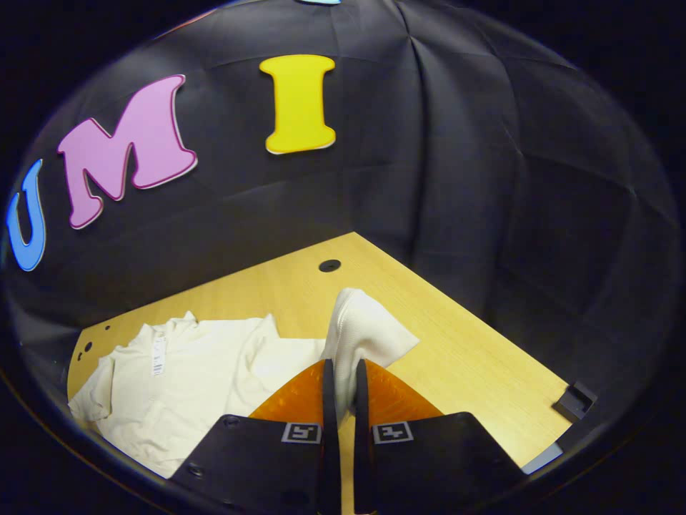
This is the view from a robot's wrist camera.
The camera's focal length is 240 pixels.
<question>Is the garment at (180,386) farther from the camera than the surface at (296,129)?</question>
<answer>nope</answer>
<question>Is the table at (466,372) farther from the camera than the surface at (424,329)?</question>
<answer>nope</answer>
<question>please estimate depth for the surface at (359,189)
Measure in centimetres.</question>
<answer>64</answer>
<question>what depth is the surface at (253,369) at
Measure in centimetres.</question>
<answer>29</answer>
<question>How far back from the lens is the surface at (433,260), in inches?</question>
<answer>27</answer>
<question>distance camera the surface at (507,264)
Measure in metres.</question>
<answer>0.53</answer>
